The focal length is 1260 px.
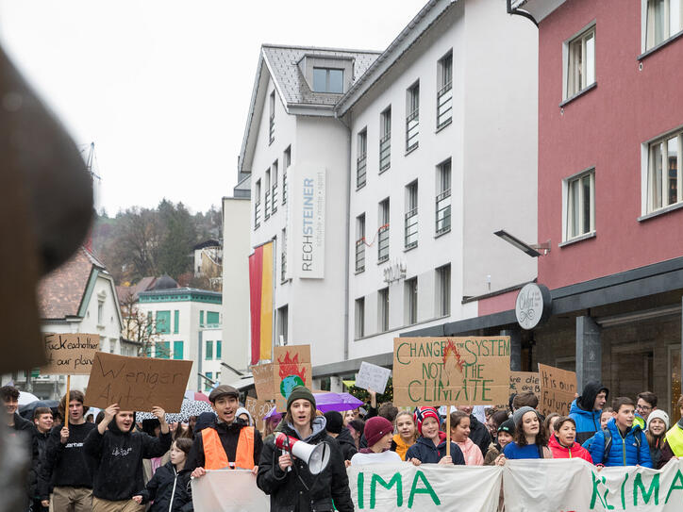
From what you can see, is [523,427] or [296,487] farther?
[523,427]

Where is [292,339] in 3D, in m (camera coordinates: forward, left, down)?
(49.63, 1.91, 3.30)

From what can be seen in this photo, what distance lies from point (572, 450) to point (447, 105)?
24463 millimetres

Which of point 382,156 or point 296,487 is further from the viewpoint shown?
point 382,156

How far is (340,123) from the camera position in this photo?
4957 centimetres

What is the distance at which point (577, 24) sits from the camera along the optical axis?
1026 inches

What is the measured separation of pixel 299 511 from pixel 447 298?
1067 inches

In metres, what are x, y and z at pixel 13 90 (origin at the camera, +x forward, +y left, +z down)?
(1.92, 0.50, -0.25)

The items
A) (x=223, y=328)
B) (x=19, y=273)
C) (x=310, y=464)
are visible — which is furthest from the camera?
(x=223, y=328)

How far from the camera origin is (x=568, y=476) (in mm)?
12435

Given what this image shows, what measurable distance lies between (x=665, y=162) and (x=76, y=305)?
169 feet

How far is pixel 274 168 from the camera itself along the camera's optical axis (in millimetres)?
56304

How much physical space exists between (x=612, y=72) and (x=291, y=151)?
89.6 ft

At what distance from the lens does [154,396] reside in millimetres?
12781

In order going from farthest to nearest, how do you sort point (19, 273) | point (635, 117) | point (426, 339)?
point (635, 117), point (426, 339), point (19, 273)

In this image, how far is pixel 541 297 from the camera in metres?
25.0

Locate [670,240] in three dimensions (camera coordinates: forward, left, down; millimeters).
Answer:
(21773, -5688, -261)

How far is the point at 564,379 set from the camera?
17.9m

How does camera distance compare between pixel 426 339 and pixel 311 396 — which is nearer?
pixel 311 396

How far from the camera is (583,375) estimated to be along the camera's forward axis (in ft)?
79.2

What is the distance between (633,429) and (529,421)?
4.93 feet

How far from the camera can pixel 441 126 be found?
36865 mm

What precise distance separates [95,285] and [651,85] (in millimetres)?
53639
